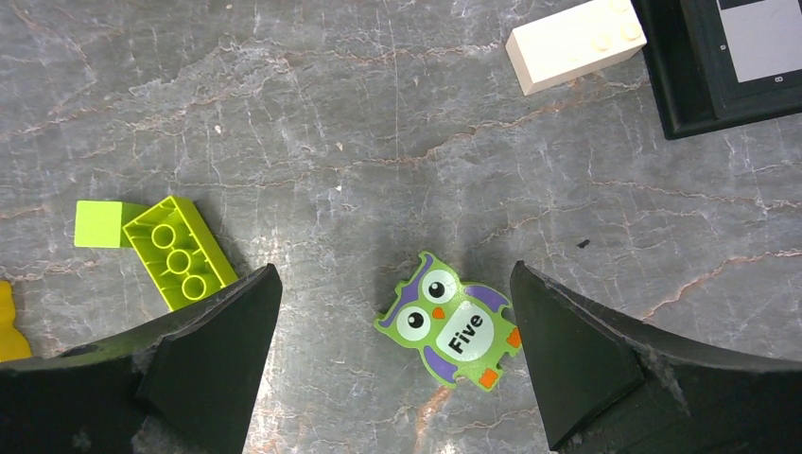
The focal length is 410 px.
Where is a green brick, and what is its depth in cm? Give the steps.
Pixel: (101, 217)
Endpoints: (109, 247), (111, 202)
Size in the image = √((111 - 109)² + (247 - 202)²) = 45 px
True size ≈ 2.4 cm
Depth = focal length × true size / size in the image = 410 × 2.4 / 45 = 21.9 cm
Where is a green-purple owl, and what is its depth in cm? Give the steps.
Pixel: (444, 321)
Endpoints: (396, 287), (500, 358)
Size in the image = √((500 - 396)² + (358 - 287)²) = 126 px
True size ≈ 6.3 cm
Depth = focal length × true size / size in the image = 410 × 6.3 / 126 = 20.5 cm
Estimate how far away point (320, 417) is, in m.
0.226
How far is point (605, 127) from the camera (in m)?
0.228
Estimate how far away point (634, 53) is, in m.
0.223
